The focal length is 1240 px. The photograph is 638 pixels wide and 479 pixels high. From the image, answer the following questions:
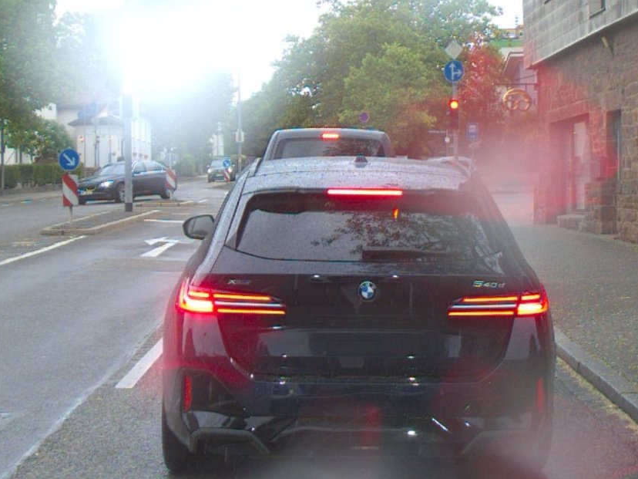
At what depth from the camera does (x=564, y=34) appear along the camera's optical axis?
2330cm

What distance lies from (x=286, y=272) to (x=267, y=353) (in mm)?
337

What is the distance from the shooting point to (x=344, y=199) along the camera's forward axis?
17.4 ft

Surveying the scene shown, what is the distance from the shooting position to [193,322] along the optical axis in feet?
17.6

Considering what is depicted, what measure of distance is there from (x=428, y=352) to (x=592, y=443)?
2.58 ft

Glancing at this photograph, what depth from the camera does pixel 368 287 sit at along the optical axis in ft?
17.4

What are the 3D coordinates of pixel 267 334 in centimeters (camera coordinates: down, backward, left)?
(38, -530, 21)

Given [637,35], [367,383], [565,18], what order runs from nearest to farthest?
[367,383]
[637,35]
[565,18]

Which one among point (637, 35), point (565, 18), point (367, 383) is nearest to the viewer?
point (367, 383)

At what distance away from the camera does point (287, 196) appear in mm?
5364

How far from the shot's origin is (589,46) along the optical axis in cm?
2244

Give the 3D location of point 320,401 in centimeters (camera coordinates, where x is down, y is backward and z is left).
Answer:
(65, -527, -1)

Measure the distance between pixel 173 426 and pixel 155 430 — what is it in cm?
8

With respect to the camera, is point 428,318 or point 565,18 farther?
point 565,18

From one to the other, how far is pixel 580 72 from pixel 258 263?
1883cm

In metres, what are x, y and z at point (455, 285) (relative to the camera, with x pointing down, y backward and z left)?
(0.19, -5.30, -0.58)

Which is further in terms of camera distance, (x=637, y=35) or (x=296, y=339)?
(x=637, y=35)

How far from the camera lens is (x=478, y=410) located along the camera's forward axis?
5.24 meters

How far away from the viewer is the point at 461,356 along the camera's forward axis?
5.34m

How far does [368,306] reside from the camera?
17.5ft

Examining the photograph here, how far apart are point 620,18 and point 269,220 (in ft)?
50.7

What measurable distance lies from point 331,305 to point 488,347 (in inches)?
27.0
